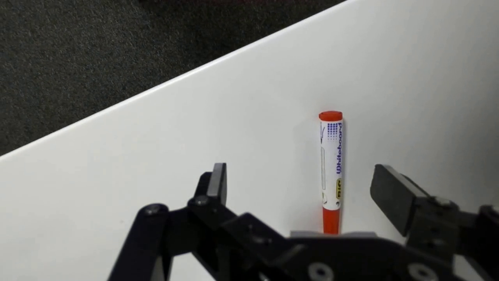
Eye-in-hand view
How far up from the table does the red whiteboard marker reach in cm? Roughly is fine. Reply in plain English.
The red whiteboard marker rises 2 cm from the table.

